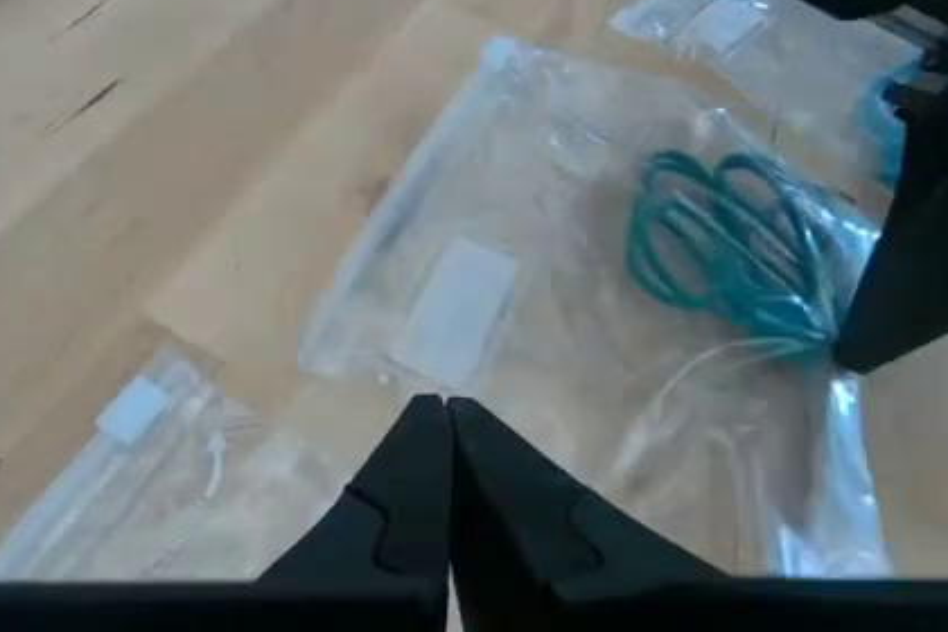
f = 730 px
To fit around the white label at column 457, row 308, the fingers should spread 21 mm.
